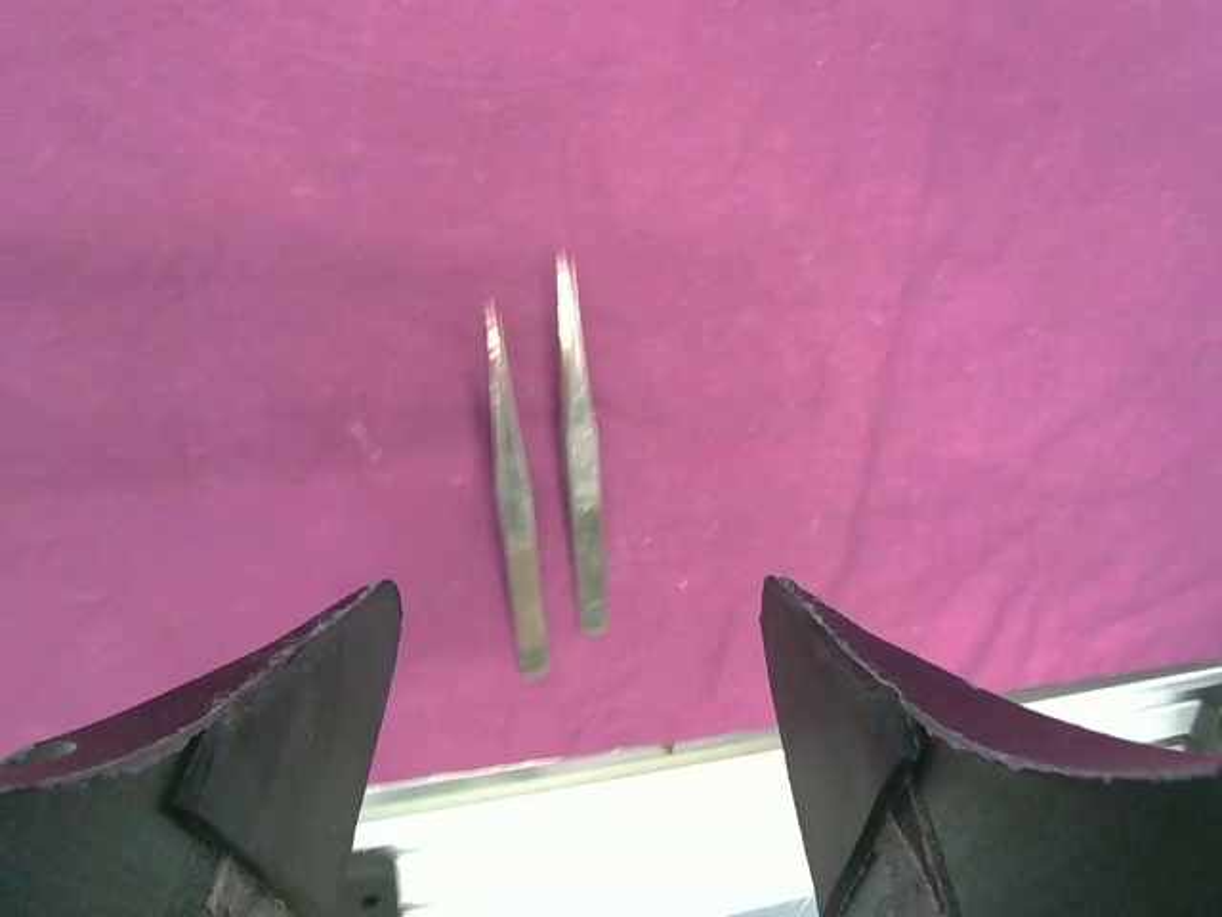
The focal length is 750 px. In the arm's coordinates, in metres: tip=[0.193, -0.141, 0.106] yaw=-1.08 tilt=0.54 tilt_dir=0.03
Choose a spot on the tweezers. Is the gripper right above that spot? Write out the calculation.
Tweezers: at (516, 501)
Where the gripper would land: (515, 440)
Error right in the picture ≈ -0.001 m
Error up in the picture ≈ -0.020 m
Picture right, in the arm's axes = (cos(yaw), sin(yaw)) = (cos(-1.08), sin(-1.08)) = (0.471, -0.882)
Picture up, in the arm's axes = (-sin(yaw), cos(yaw)) = (0.882, 0.471)
Move = error right × picture right + error up × picture up = -0.001 × (0.471, -0.882) + (-0.020) × (0.882, 0.471) = (-0.018, -0.009) m
Goal = tip + move = (0.193, -0.141) + (-0.018, -0.009) = (0.175, -0.150) m
Distance to move = √((-0.018)² + (-0.009)²) = 0.02012 m
Lined up (within 0.02 m)? 0.02012 ≥ 0.02, so no
